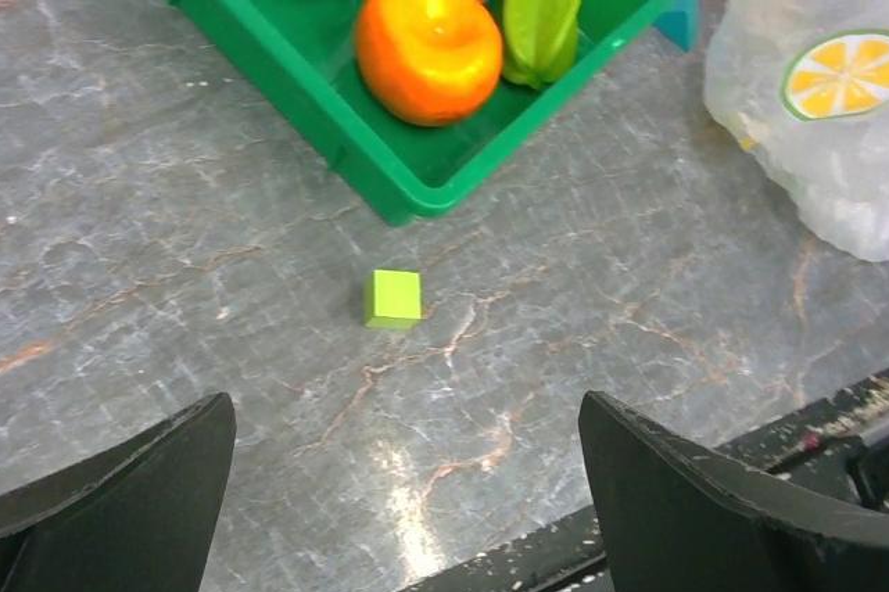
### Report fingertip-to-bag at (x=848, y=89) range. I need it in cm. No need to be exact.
35 cm

